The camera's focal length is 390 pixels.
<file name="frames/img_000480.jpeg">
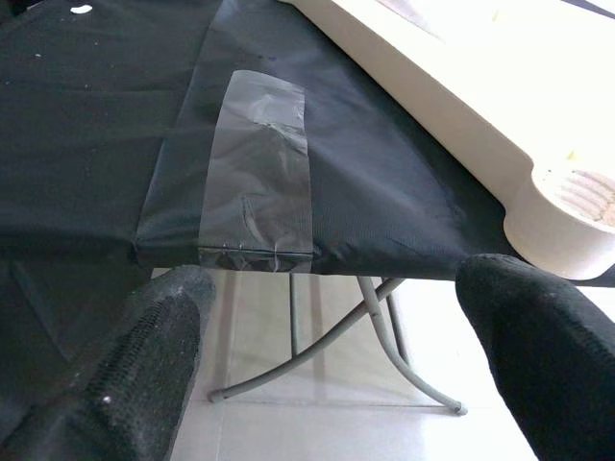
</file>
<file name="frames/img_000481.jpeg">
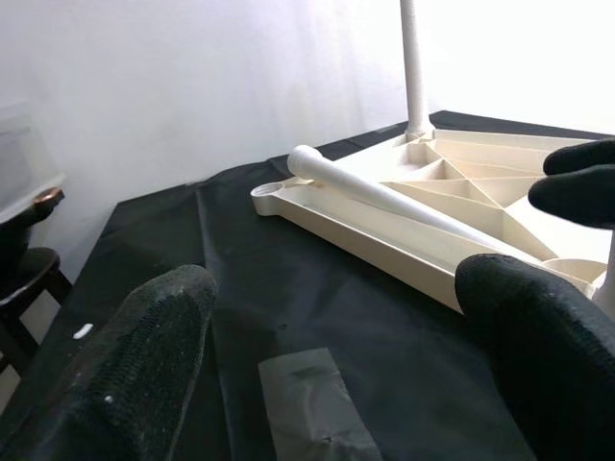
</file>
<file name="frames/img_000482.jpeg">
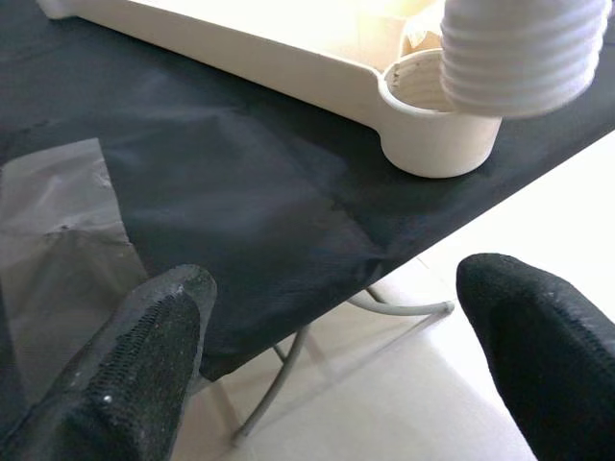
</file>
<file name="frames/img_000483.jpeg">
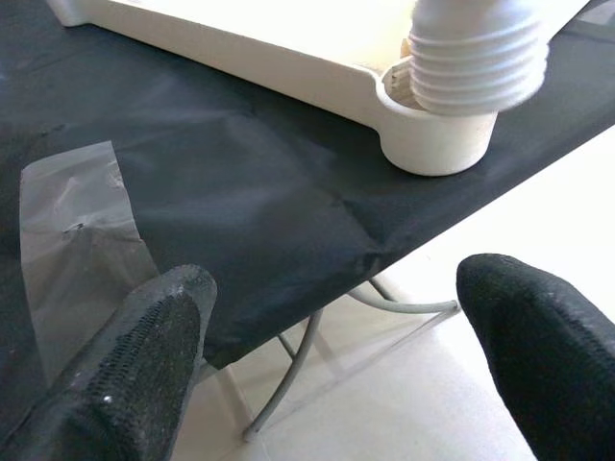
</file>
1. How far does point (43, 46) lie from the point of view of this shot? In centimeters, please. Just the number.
37.2
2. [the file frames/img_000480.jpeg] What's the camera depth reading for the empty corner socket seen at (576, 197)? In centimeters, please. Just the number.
19.0
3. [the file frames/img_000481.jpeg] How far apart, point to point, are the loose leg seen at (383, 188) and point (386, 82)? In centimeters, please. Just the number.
53.1
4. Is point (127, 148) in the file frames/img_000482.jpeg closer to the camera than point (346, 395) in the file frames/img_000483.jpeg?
Yes.
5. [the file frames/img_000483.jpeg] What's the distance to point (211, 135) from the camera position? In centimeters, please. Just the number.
23.8
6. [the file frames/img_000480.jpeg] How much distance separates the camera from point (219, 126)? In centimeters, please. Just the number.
22.5
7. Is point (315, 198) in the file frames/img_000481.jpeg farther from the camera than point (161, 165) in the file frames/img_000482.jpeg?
Yes.
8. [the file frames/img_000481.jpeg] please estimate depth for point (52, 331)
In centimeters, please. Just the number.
38.5
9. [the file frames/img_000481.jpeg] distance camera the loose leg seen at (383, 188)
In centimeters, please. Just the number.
41.9
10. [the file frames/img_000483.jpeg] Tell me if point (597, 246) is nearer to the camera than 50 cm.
No.
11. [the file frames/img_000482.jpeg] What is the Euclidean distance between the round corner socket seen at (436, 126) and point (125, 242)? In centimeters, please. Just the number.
15.6
